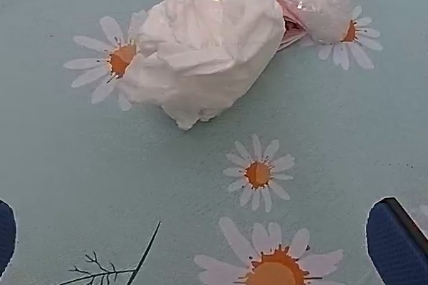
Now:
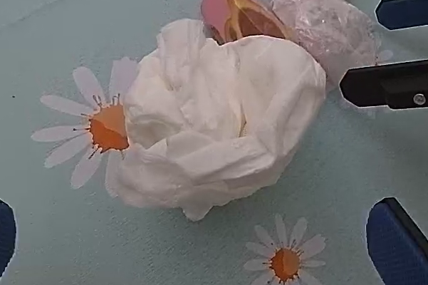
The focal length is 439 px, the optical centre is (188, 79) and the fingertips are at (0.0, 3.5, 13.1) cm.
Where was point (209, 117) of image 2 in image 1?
[195, 40]
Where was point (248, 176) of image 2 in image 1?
[216, 74]
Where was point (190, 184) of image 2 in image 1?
[173, 79]
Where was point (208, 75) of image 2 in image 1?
[199, 14]
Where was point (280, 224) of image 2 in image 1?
[257, 142]
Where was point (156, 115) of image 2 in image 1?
[157, 40]
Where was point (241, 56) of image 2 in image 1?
[226, 2]
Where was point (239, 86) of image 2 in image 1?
[222, 22]
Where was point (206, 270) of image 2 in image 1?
[191, 171]
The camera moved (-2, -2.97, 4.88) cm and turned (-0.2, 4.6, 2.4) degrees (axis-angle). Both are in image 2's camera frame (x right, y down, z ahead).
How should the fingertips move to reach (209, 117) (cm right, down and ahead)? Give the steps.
Same point in image 1: (195, 40)
Lens distortion: small
With the camera's turn undone = (195, 40) rotated by (0.2, -4.6, -2.4) degrees = (158, 39)
Disparity in y = 39 - 117 = -78 px
Pixels from centre = 39 - 79 = -40 px
Depth = (focal length · move down - pixels from centre · move ahead) / disparity = (439 · (-2.97) - (-40) · 4.88) / (-78) = (-1303.83 - (-195.2)) / (-78) = -1108.63 / (-78) = 14.2 cm
Right of the camera = (x - centre x) · depth / focal length = (209 - 188) · 14.2 / 439 = 0.7 cm
Down from the camera = (y - centre y) · depth / focal length = (117 - 79) · 14.2 / 439 = 1.2 cm
Offset = (right, down, depth) - fingertips = (0.7, 1.2, 14.2) - (0.0, 3.5, 13.1) = (0.7, -2.3, 1.1) cm
Would closing now pinch that exact spot? no
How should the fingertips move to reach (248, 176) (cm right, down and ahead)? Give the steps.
Same point in image 1: (216, 74)
Lens distortion: small
With the camera's turn undone = (216, 74) rotated by (0.2, -4.6, -2.4) degrees = (180, 72)
Disparity in y = 72 - 176 = -104 px
Pixels from centre = 72 - 79 = -7 px
Depth = (focal length · move down - pixels from centre · move ahead) / disparity = (439 · (-2.97) - (-7) · 4.88) / (-104) = (-1303.83 - (-34.16)) / (-104) = -1269.67 / (-104) = 12.2 cm
Right of the camera = (x - centre x) · depth / focal length = (248 - 188) · 12.2 / 439 = 1.7 cm
Down from the camera = (y - centre y) · depth / focal length = (176 - 79) · 12.2 / 439 = 2.7 cm
Offset = (right, down, depth) - fingertips = (1.7, 2.7, 12.2) - (0.0, 3.5, 13.1) = (1.7, -0.8, -0.9) cm
Would closing now pinch that exact spot? yes
